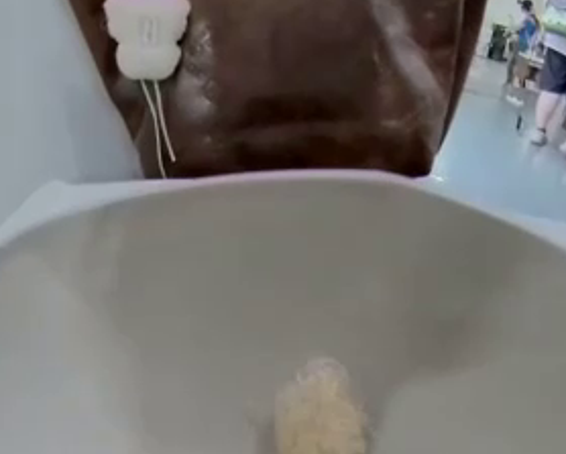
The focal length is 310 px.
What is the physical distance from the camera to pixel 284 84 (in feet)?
0.912

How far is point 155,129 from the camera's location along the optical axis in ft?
0.975

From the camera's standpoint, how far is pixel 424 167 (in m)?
0.293

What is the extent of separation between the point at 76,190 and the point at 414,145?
28.5 cm

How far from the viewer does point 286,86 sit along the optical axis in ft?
0.915

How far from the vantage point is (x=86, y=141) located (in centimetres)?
30.0

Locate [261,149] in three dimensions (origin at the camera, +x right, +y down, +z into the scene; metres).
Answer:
(-0.021, -0.075, 0.309)

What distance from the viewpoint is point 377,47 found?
0.822ft

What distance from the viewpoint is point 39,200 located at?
0.705 ft

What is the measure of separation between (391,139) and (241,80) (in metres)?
0.143

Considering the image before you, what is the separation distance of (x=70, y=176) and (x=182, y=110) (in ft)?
0.403

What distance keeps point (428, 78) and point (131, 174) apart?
316 mm

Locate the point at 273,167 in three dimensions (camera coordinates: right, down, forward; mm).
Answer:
(-9, -58, 316)

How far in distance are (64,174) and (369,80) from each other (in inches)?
11.22

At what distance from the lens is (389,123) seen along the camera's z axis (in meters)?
0.278

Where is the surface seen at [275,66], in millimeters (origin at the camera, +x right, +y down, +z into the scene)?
(-7, -140, 272)

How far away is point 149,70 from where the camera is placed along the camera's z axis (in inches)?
9.84
